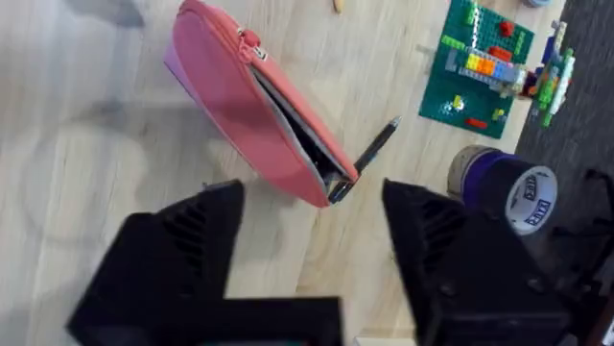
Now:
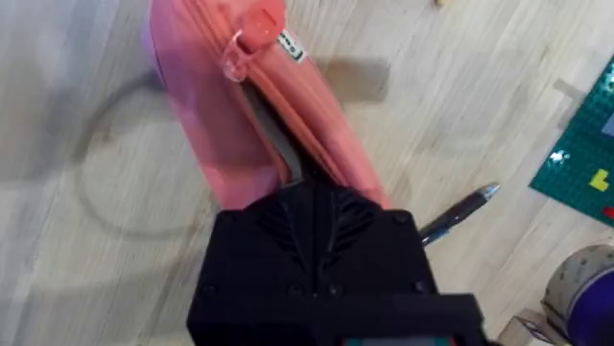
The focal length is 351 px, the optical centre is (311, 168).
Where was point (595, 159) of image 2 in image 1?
[450, 89]
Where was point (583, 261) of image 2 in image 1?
[462, 156]
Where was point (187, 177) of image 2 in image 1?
[204, 150]
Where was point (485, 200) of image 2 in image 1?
[395, 127]
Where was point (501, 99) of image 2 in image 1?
[388, 63]
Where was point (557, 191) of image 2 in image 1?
[436, 114]
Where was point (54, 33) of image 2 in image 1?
[102, 68]
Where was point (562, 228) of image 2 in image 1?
[445, 138]
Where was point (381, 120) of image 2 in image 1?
[320, 89]
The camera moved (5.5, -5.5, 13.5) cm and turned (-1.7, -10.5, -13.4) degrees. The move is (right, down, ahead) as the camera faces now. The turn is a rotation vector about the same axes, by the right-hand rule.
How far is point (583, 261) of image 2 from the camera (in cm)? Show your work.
Same point in image 1: (462, 156)
Lens distortion: small
With the camera's turn undone = (462, 156) rotated by (1.7, 10.5, 13.4) degrees = (545, 191)
Parallax in y = 191 − 261 = -70 px
Pixels from centre = 191 − 168 = 23 px
Depth = (focal length × move down − pixels from centre × move ahead) / parallax = (351 × (-5.5) − 23 × 13.5) / (-70) = (-1930.5 − 310.5) / (-70) = -2241 / (-70) = 32.0 cm
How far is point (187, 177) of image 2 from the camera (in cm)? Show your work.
Same point in image 1: (204, 150)
Lens distortion: small
With the camera's turn undone = (204, 150) rotated by (1.7, 10.5, 13.4) degrees = (278, 124)
Parallax in x = 278 − 187 = 91 px
Pixels from centre = 278 − 311 = -33 px
Depth = (focal length × move right − pixels from centre × move ahead) / parallax = (351 × 5.5 − (-33) × 13.5) / 91 = (1930.5 − (-445.5)) / 91 = 2376 / 91 = 26.1 cm
